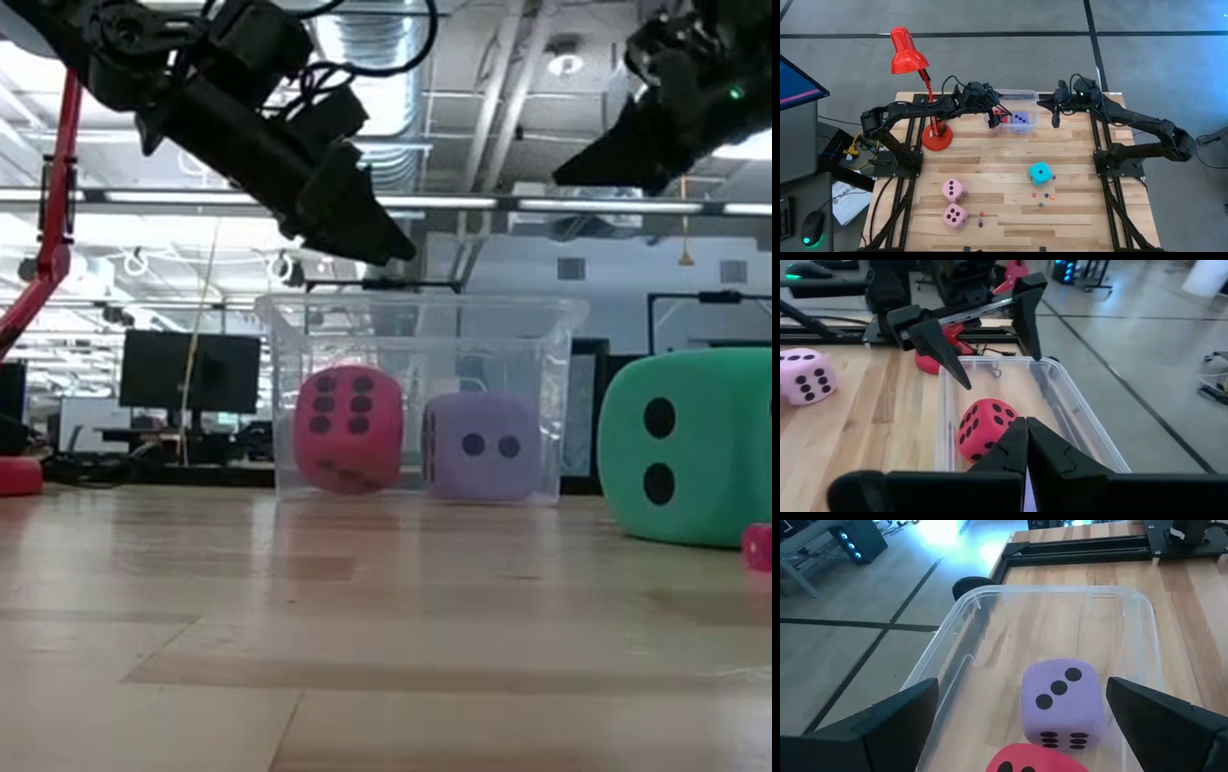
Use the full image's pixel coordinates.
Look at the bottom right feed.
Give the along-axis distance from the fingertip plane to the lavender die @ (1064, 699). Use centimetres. About 9 centimetres.
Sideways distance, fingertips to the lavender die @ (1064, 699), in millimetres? I'd say 47 millimetres right.
